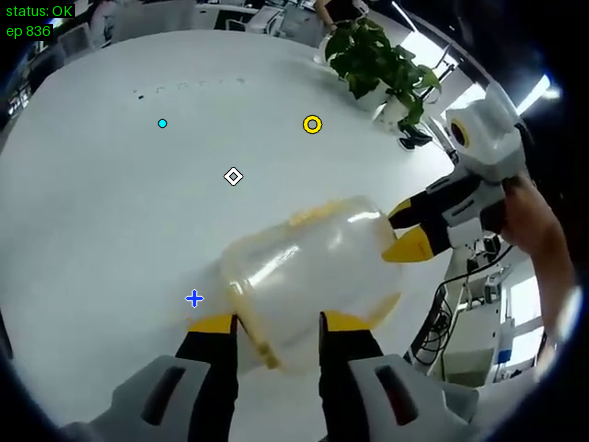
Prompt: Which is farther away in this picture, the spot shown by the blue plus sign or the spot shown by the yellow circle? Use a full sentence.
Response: Of the spot shown by the blue plus sign and the spot shown by the yellow circle, the one farther from the camera is the spot shown by the yellow circle.

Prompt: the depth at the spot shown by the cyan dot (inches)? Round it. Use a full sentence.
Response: From where the picture was taken, the spot shown by the cyan dot is about 8 inches away.

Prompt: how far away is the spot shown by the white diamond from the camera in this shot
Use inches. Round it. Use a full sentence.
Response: The camera is separated from the spot shown by the white diamond by 9 inches.

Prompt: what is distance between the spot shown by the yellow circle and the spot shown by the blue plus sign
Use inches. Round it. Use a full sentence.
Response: From the spot shown by the yellow circle to the spot shown by the blue plus sign it is 13 inches.

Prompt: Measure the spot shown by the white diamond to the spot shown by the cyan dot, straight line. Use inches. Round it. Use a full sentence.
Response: The spot shown by the cyan dot lies at a distance from the spot shown by the white diamond of about 6 inches.

